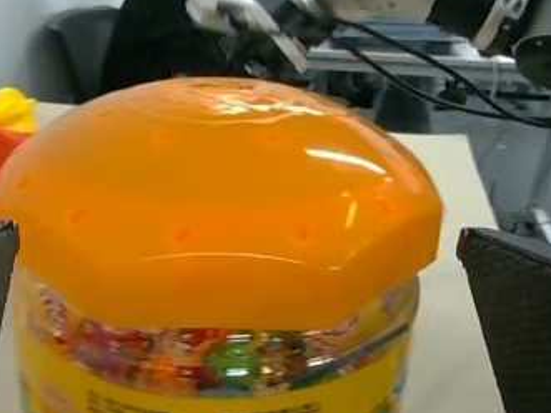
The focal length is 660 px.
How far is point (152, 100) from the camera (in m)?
0.188
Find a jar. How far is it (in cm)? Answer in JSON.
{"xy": [230, 237], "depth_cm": 14.2}
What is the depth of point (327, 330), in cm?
15.7
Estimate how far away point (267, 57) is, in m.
0.551
